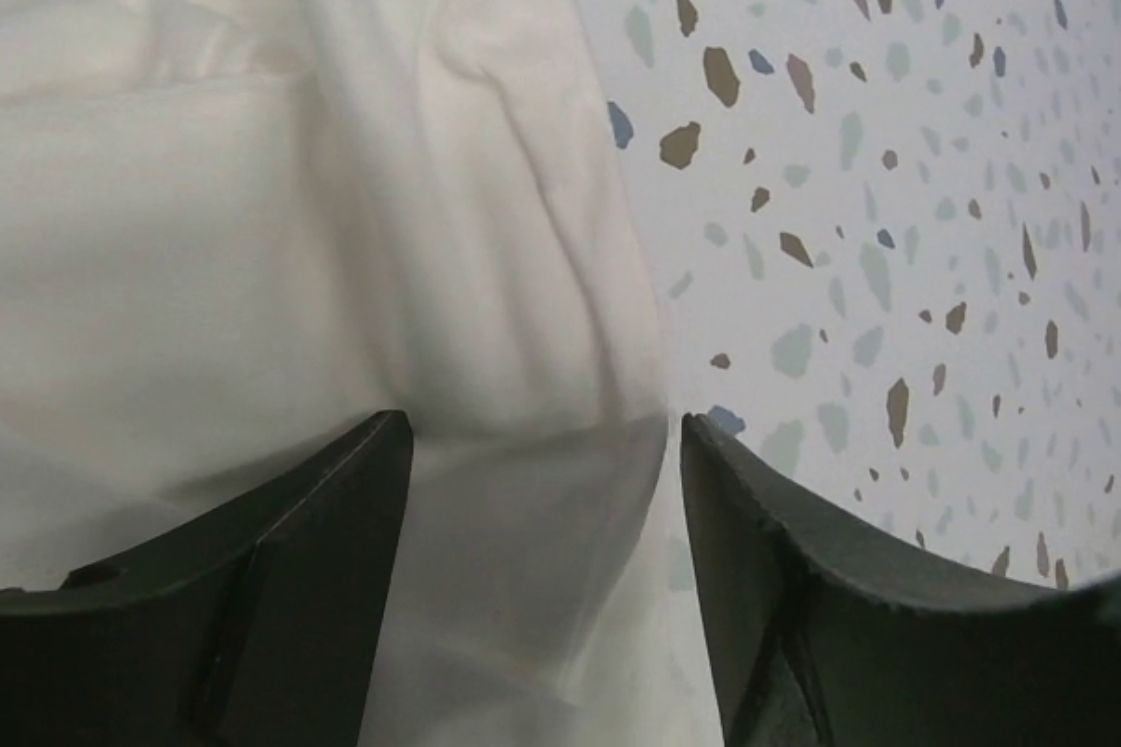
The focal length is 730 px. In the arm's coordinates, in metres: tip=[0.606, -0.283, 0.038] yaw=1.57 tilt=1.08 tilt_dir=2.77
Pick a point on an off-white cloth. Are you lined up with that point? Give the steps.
Off-white cloth: at (256, 189)
Where the gripper would land, going straight down: (517, 424)
Offset right in the picture ~ -0.055 m
Offset up in the picture ~ 0.044 m
Picture right, in the arm's axes = (cos(yaw), sin(yaw)) = (cos(1.57), sin(1.57)) = (0.001, 1.000)
Picture up, in the arm's axes = (-sin(yaw), cos(yaw)) = (-1.000, 0.001)
Move = offset right * picture right + offset up * picture up = -0.055 * (0.001, 1.000) + 0.044 * (-1.000, 0.001) = (-0.044, -0.055) m
Target = tip + move = (0.606, -0.283) + (-0.044, -0.055) = (0.562, -0.338) m
Length of the move = sqrt((-0.044)**2 + (-0.055)**2) = 0.070 m
Lined up (within 0.02 m)? 0.070 >= 0.02, so no
